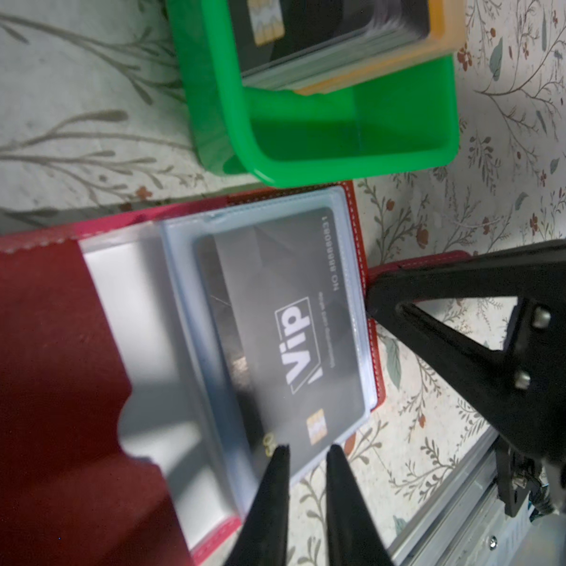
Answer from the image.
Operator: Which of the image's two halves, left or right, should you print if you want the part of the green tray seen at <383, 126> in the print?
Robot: right
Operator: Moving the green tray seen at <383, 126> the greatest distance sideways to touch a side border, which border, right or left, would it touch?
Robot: left
